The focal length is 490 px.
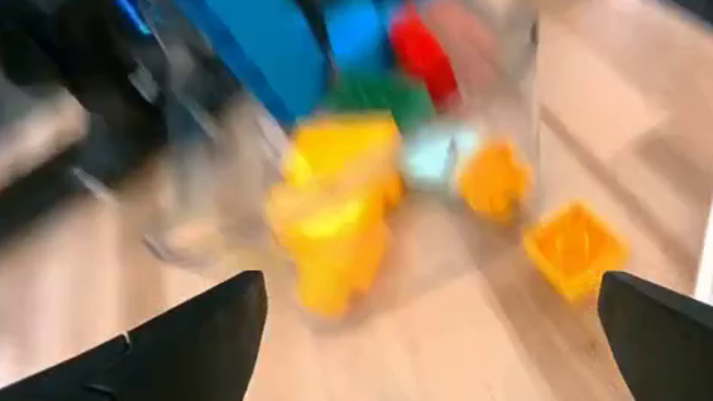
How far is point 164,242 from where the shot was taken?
36.8cm

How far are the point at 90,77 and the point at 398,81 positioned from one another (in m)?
0.224

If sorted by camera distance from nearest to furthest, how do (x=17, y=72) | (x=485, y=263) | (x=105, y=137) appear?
(x=485, y=263) < (x=17, y=72) < (x=105, y=137)

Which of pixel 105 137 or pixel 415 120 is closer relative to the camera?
pixel 415 120

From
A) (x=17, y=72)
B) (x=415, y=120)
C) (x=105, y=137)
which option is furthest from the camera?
(x=105, y=137)

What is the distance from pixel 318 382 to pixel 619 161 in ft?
0.636

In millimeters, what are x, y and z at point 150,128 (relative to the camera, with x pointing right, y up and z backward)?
(-166, 59, -410)

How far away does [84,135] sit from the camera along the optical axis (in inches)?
18.83

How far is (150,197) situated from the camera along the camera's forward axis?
40.8 centimetres

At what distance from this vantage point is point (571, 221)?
0.706 feet

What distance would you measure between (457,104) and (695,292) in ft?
0.597

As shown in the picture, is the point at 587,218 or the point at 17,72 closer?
the point at 587,218

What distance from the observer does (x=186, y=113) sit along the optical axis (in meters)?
0.415

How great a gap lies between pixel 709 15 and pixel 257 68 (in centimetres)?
27.9

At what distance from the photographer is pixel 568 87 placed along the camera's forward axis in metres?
0.286

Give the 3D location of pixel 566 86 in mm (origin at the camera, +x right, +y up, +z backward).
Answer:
(128, 70, -287)

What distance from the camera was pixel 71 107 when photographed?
57.5 cm

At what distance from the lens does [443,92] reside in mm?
311

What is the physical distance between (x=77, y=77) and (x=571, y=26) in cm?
34.3

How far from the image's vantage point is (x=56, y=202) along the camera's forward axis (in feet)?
1.459

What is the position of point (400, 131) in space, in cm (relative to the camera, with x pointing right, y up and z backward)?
(2.6, 4.0, -28.4)

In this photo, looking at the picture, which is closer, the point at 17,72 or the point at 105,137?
the point at 17,72

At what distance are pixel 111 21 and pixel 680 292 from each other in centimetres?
39.7
